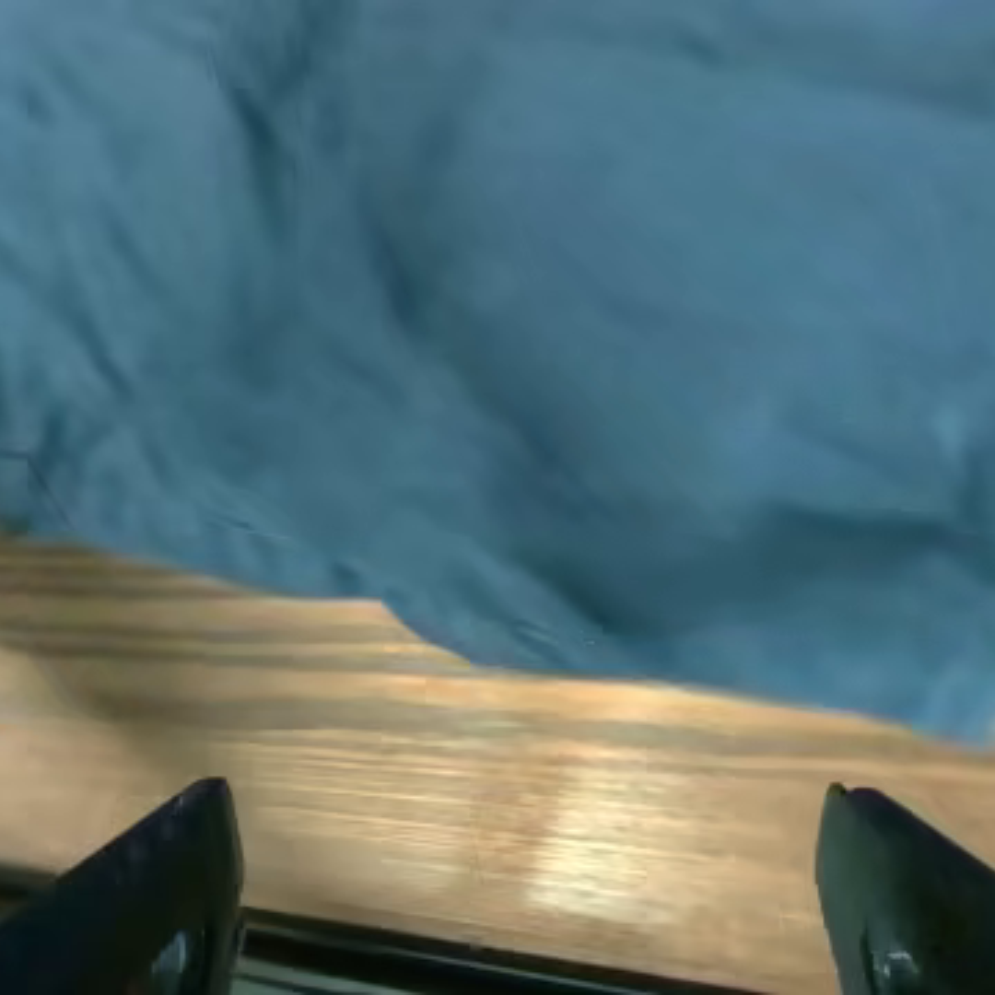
The gripper needs to line up with the dark garment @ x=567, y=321; what side-to-side move does that take? Answer in a sentence. Answer: The arm's lateral step to align the jaws with the dark garment is 0.3 centimeters right.
What is the projected distance from the fingertips to the dark garment along the approach direction? Answer in a sentence. Answer: The along-axis distance from the fingertips to the dark garment works out to 9.6 centimeters.
